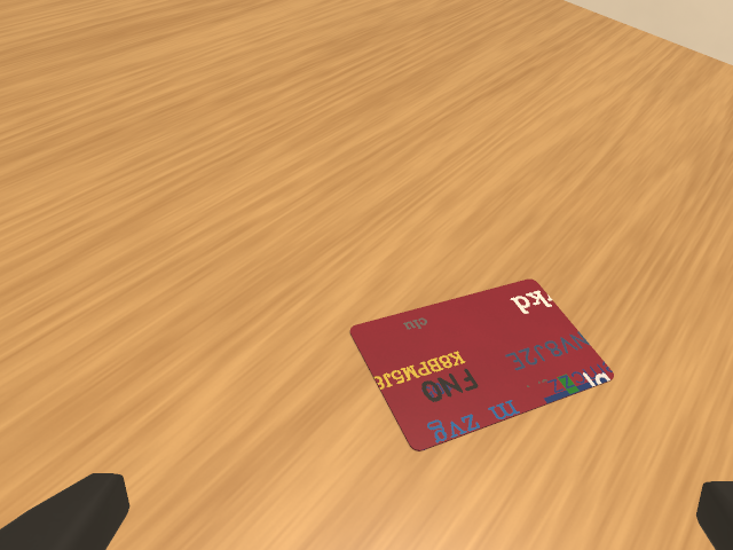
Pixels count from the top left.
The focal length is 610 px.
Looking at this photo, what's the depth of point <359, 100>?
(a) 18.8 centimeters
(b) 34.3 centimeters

b

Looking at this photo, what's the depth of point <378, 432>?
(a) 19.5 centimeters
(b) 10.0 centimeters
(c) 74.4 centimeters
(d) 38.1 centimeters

a

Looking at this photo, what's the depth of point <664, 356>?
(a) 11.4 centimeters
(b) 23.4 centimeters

b

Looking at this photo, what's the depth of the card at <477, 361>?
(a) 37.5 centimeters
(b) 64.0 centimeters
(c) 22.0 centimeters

c

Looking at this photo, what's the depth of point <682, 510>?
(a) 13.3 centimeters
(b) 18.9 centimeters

b

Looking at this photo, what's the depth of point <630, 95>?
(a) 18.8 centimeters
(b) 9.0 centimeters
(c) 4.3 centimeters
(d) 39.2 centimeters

d

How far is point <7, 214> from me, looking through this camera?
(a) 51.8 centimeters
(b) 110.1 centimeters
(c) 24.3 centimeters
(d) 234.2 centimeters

c

